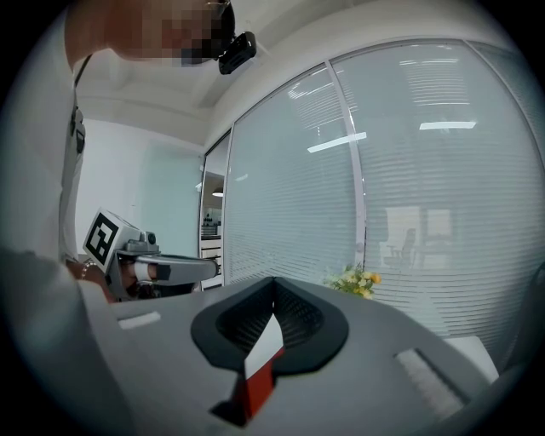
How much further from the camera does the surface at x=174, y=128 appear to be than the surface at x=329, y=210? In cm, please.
100.6 cm
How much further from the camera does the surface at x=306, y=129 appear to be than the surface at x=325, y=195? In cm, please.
8.2 cm
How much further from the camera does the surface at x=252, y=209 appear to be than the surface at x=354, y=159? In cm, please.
41.1 cm
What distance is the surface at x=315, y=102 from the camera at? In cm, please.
59.7 cm
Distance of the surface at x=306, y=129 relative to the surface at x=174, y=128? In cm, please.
222.9 cm
